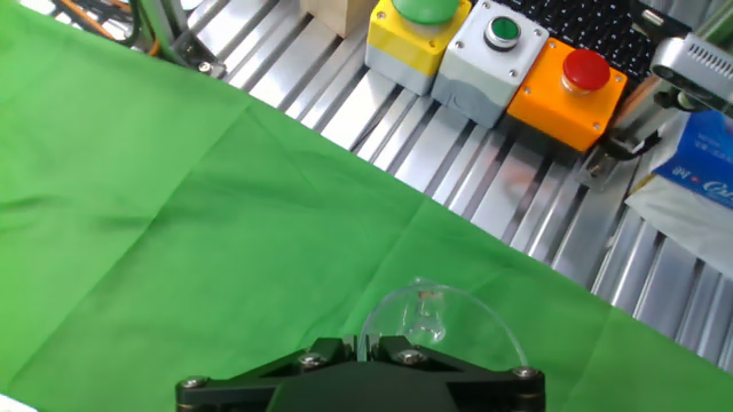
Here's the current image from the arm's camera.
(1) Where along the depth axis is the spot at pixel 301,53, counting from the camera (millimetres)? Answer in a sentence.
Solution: The distance from the camera to the spot at pixel 301,53 is 512 mm.
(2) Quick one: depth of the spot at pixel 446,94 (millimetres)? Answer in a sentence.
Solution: Looking through the camera, the spot at pixel 446,94 is about 488 mm away.
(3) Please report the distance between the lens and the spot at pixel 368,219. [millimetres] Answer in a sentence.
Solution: The spot at pixel 368,219 lies at roughly 449 mm from the camera.
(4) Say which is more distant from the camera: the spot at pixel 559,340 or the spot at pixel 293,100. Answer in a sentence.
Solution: Of the spot at pixel 559,340 and the spot at pixel 293,100, the more remote from the camera is the spot at pixel 293,100.
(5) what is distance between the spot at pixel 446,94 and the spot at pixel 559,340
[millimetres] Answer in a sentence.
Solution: distance from the spot at pixel 446,94 to the spot at pixel 559,340 is roughly 239 mm
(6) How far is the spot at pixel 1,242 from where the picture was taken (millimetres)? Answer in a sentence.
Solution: From the look of it, the spot at pixel 1,242 is 412 mm from the camera.
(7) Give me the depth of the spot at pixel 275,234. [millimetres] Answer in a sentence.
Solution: In this image, the depth of the spot at pixel 275,234 is roughly 436 mm.
